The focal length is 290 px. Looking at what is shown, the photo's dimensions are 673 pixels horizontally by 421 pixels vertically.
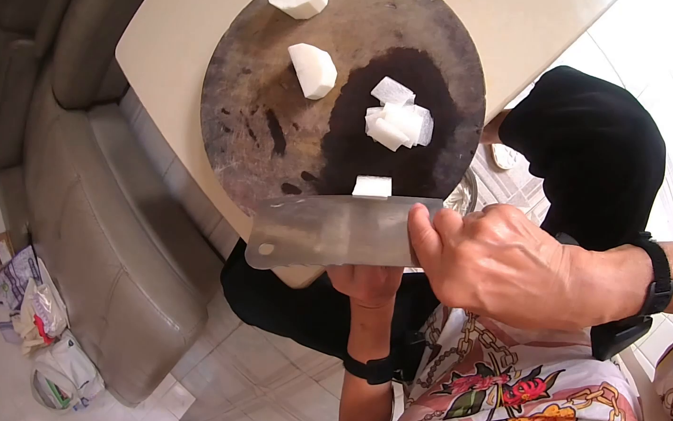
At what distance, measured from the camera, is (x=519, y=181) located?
0.675 meters

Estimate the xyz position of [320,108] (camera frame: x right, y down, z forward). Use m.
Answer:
(-0.017, -0.100, 0.275)

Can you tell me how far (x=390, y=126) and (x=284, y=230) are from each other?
12.5 centimetres

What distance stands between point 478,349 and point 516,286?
7.00 inches

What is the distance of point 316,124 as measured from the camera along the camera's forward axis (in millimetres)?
279

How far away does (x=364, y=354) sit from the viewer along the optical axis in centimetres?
31.2

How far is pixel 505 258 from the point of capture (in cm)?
15.1

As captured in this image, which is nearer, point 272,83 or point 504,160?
point 272,83

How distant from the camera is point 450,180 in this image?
0.258 metres

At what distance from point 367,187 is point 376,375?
0.718 feet

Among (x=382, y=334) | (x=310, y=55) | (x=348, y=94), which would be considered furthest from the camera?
(x=382, y=334)

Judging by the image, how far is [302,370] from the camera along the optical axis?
1.029 meters

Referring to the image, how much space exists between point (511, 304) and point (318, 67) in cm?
23.8

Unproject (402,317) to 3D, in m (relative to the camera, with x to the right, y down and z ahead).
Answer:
(0.096, 0.159, 0.404)

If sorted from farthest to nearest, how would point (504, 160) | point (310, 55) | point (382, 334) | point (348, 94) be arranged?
point (504, 160), point (382, 334), point (348, 94), point (310, 55)

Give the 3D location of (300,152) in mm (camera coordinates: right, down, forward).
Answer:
(-36, -58, 290)

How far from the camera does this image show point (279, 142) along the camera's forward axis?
0.965 feet

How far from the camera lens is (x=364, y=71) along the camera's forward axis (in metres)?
0.257

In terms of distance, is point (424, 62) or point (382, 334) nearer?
point (424, 62)

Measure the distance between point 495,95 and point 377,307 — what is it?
10.52 inches

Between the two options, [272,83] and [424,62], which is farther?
[272,83]

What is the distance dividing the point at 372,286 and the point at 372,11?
0.872 feet

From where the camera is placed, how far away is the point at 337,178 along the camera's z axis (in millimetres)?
285
